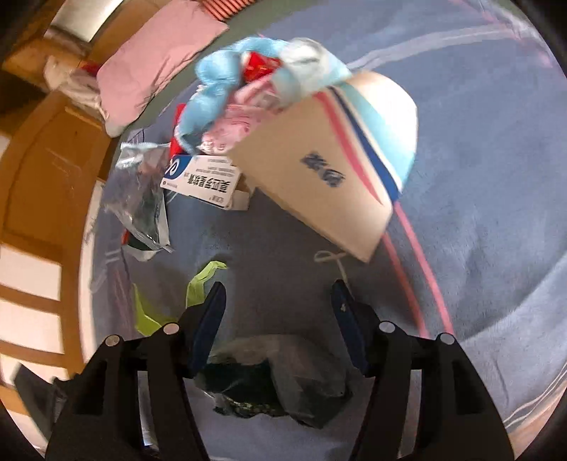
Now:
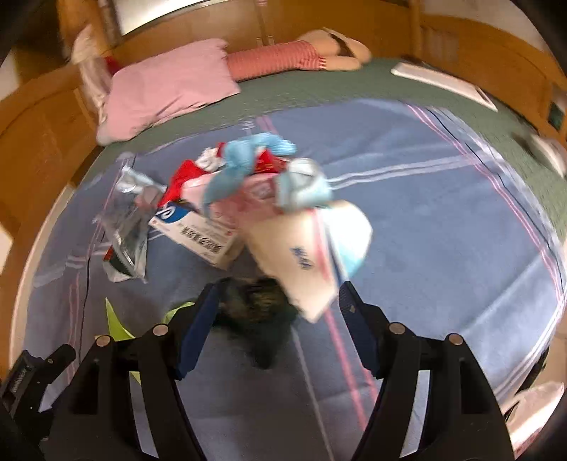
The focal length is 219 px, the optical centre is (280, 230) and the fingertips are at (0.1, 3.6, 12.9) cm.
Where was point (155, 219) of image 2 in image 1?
[164, 179]
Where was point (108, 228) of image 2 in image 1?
[118, 210]
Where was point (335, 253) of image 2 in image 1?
[373, 148]
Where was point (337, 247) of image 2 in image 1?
[373, 139]
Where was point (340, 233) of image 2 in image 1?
[378, 115]
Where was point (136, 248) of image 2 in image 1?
[152, 218]
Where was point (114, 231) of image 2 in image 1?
[124, 210]
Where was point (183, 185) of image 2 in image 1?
[175, 131]
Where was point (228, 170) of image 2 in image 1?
[206, 89]
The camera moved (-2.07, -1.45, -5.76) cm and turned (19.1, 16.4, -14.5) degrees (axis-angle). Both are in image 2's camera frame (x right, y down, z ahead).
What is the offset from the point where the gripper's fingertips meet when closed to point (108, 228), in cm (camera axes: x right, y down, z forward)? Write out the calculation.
Match in image 1: (118, 210)
Lens distortion: large, but it mostly cancels out here
Corrected for the turn = (118, 210) rotated by (-19.1, -16.4, 14.5) degrees = (-2, 226)
Shift in x = -2 - 108 = -110 px
Pixels from centre = -2 - 280 = -282 px
Depth = (focal length * move right - pixels from centre * move ahead) / shift = (219 * (-2.07) - (-282) * (-5.76)) / (-110) = (-453.33 - 1624.32) / (-110) = -2077.65 / (-110) = 18.9 cm
Right of the camera: about -19.3 cm
Down from the camera: about -0.2 cm
Offset = (right, down, depth) - fingertips = (-19.3, -0.2, 18.9) - (0.1, 3.6, 12.9) = (-19.4, -3.8, 6.0) cm
Would closing now pinch that exact spot? no
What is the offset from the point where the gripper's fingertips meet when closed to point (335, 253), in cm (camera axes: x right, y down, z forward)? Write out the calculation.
Match in image 1: (373, 148)
Lens distortion: too large to triangulate
Estimated depth: about 16.3 cm
Right of the camera = (x - centre x) * depth / focal length = (335 - 280) * 16.3 / 219 = 4.1 cm
Down from the camera = (y - centre y) * depth / focal length = (253 - 230) * 16.3 / 219 = 1.7 cm
Offset = (right, down, depth) - fingertips = (4.1, 1.7, 16.3) - (0.1, 3.6, 12.9) = (4.0, -1.9, 3.4) cm
Would closing now pinch that exact spot? no
